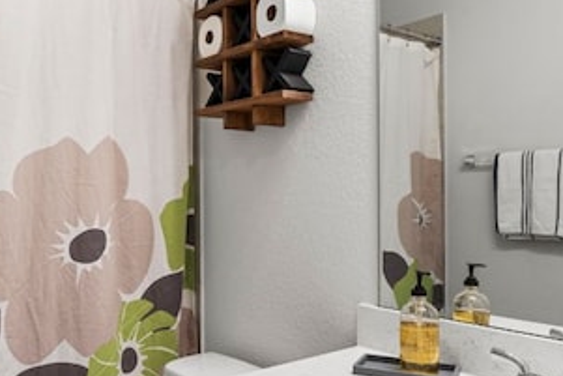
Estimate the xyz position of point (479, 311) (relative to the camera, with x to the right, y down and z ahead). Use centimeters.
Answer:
(39, 25, 118)

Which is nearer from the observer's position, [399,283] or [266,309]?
[399,283]

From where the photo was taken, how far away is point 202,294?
1893 mm

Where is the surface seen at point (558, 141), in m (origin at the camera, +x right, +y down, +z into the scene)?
(0.50, -0.08, 1.09)

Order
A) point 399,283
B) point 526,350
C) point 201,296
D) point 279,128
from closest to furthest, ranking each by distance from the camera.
1. point 526,350
2. point 399,283
3. point 279,128
4. point 201,296

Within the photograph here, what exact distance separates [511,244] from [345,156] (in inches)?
17.0

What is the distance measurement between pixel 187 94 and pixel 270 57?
1.51ft

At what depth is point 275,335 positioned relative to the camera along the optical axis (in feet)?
5.28

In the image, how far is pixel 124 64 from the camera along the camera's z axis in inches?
67.7

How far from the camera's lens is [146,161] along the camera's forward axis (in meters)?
1.76

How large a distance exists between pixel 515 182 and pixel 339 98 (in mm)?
463

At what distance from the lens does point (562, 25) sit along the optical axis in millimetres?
1085

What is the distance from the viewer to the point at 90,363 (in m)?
1.64

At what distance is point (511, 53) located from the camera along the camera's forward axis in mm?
1159

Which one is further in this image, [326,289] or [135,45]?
[135,45]

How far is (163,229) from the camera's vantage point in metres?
1.80

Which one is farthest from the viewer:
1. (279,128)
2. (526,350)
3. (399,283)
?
(279,128)

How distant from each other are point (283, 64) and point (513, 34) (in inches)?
20.7

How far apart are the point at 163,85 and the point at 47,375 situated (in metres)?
0.94

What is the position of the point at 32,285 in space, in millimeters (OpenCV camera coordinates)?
(-696, 271, 1537)

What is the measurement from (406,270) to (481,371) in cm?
27

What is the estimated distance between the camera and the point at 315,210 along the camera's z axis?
149cm

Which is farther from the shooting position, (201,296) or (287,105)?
(201,296)
